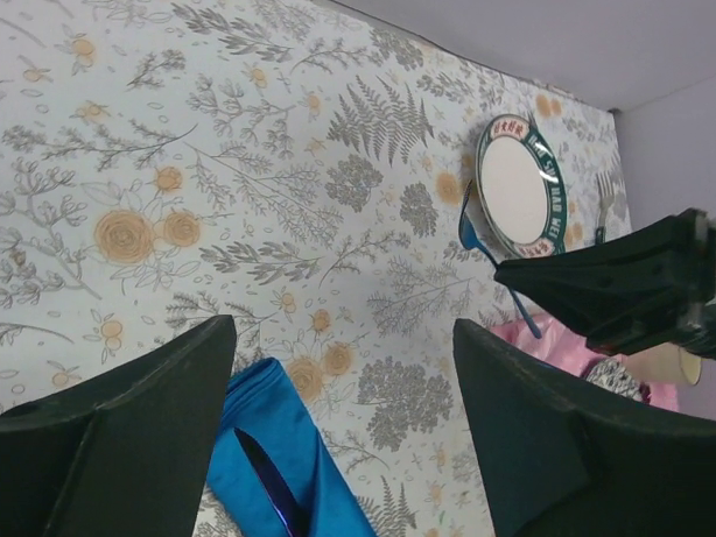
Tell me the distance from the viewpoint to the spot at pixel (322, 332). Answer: 410 mm
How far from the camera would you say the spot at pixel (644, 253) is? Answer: 290 mm
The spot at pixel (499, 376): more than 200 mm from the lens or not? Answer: no
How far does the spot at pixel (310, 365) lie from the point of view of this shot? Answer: 398 mm
